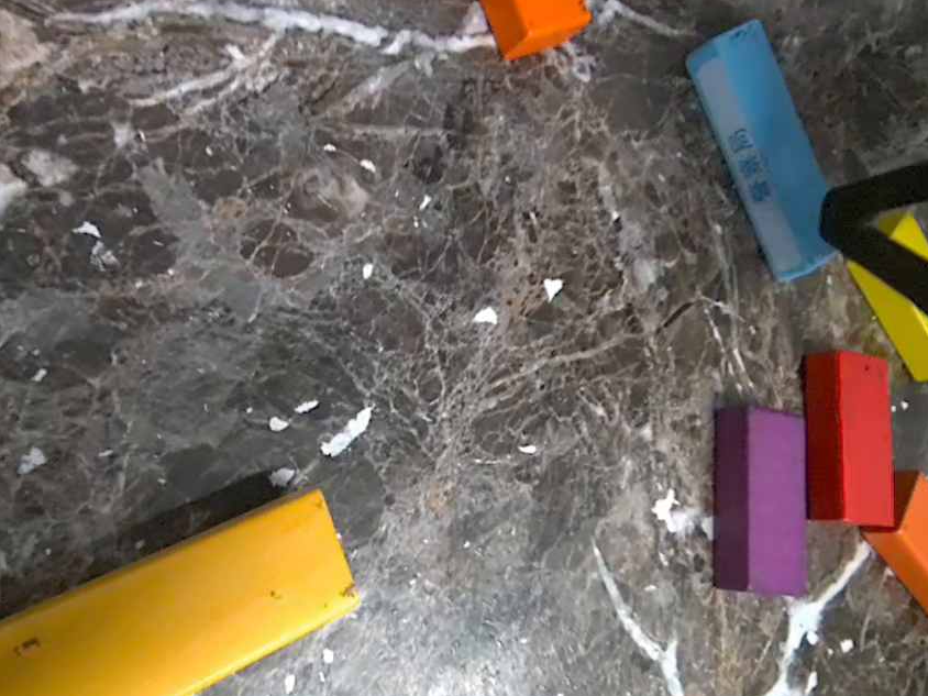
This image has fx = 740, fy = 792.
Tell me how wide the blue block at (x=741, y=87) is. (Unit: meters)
The blue block at (x=741, y=87): about 0.031 m.
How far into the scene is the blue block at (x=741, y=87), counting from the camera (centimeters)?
It's about 26.5 cm away.
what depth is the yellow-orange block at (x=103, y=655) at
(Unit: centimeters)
Around 15.8 cm.
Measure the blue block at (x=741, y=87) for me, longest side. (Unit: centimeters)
Approximately 8.6 cm.
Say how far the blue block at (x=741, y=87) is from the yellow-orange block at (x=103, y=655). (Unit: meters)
It comes to 0.271 m.
